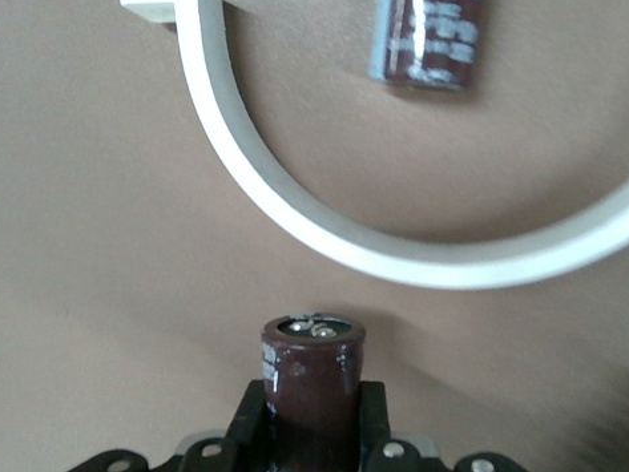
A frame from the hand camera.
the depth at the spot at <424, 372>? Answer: 17.7 centimetres.
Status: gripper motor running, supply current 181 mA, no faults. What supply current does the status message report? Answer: 181 mA
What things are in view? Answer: Two brown capacitors, a white ring, a black gripper, a tan surface
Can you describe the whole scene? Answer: A black gripper at the bottom of the view is holding a dark brown cylinder upright, with its metal terminals showing on top. Beyond it, a curved white band, part of a ring, lies on a plain tan surface. Another dark brown cylinder with pale printing is inside the curve, cut off by the top edge of the photo.
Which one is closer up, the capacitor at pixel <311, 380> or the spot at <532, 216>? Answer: The capacitor at pixel <311, 380>.
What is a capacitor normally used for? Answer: Storing electrical charge in a circuit
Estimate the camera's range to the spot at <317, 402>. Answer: 13.0 centimetres.
